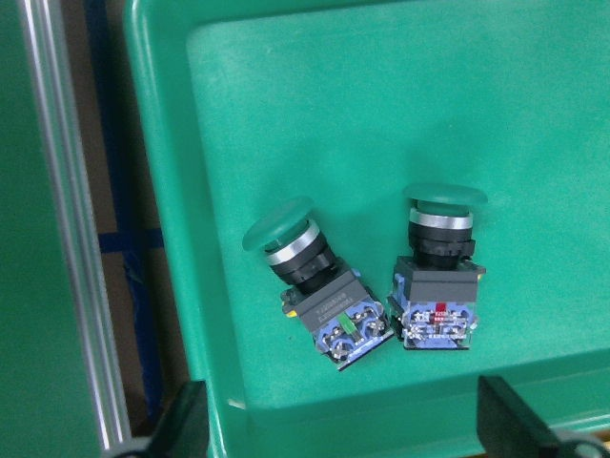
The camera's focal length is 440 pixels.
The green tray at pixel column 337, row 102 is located 134 mm from the end effector's fingertips.
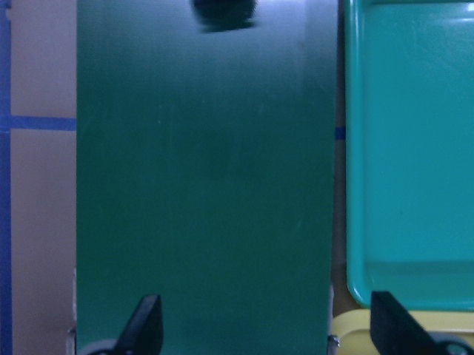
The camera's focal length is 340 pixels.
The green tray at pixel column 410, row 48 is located 223 mm from the end effector's fingertips.
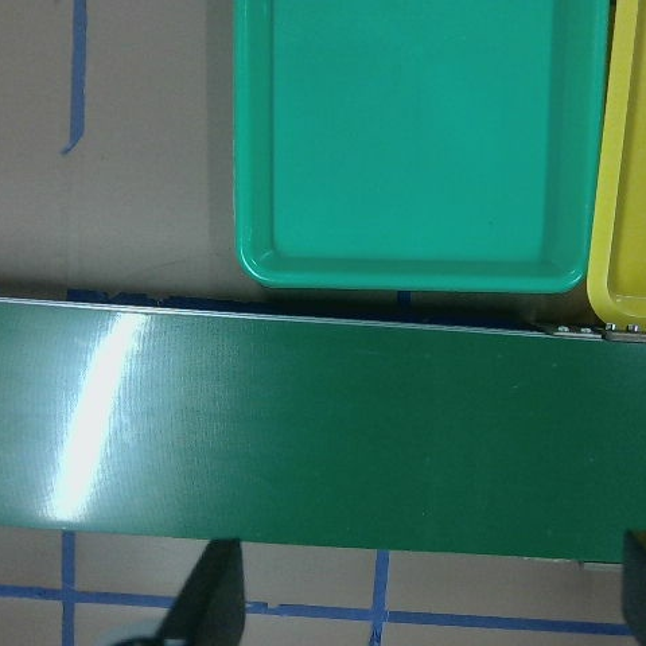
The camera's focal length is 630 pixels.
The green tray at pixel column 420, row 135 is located 350 mm from the end effector's fingertips.
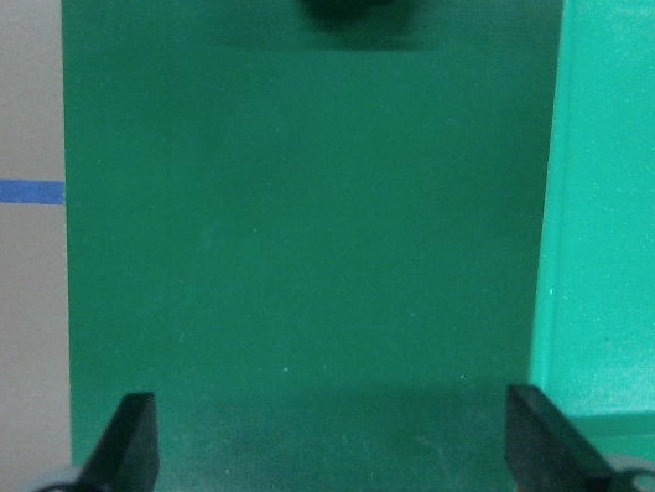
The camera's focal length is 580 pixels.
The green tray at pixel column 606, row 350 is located 173 mm from the end effector's fingertips.
